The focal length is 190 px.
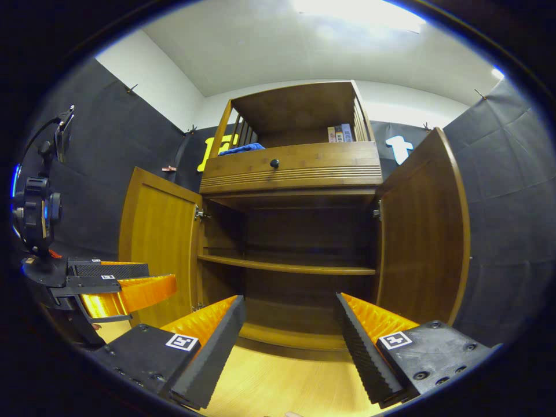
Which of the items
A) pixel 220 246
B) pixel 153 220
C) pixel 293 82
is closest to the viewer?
pixel 153 220

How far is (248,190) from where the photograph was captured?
0.531 meters

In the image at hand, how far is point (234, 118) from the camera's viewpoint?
4.538 ft

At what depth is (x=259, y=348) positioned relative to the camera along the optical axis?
18.25 inches

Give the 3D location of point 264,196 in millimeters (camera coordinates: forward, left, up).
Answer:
(531, 39, 39)

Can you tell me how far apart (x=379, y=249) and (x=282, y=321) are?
0.470m

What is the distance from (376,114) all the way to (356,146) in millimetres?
1242

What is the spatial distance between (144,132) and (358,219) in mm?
1408

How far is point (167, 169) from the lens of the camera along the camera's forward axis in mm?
1149

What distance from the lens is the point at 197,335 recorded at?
7.5 cm

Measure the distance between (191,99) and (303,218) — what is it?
227.4cm

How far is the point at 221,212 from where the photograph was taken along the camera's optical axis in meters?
0.705

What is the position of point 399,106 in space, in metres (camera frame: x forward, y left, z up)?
(1.249, -1.156, 1.136)

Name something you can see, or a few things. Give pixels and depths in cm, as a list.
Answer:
- wooden shoe cabinet (292, 171): 49.7 cm
- bare shelf (286, 267): 44.8 cm

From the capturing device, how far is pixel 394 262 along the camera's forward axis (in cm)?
29.0

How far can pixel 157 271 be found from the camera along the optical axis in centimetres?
38.2

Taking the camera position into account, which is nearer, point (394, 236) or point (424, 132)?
point (394, 236)

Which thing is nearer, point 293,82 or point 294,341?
point 294,341
